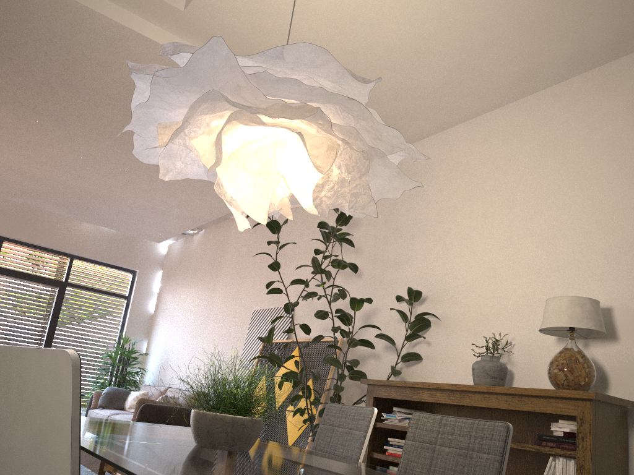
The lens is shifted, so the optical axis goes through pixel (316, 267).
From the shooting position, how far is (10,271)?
892cm

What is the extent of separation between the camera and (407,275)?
503 centimetres

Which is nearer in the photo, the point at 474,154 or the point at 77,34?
the point at 77,34

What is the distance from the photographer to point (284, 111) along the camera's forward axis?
157cm

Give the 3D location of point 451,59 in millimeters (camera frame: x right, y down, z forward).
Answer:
(1015, -1569, 4132)

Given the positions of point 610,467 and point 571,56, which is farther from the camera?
point 571,56

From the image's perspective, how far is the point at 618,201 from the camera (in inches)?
142

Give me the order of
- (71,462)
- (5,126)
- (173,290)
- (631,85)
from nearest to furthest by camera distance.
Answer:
(71,462) → (631,85) → (5,126) → (173,290)

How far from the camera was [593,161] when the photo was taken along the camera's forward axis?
3.83 metres

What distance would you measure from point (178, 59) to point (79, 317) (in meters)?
8.75

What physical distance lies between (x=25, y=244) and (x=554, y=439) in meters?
8.71

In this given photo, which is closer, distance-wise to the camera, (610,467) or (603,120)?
(610,467)

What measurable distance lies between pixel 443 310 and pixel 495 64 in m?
1.97

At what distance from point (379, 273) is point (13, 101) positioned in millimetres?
4004

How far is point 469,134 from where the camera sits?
15.9 feet

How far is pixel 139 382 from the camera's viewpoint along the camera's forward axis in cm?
909

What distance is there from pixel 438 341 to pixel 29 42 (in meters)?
4.12

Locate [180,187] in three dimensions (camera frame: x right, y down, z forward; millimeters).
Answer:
(-1777, -1041, 7135)

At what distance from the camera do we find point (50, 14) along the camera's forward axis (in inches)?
160

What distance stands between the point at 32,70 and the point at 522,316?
4.60 metres

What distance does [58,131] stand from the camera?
5977 mm

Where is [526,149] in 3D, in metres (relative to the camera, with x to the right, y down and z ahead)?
(1.65, -0.93, 4.32)

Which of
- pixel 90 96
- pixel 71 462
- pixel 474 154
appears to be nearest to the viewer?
pixel 71 462
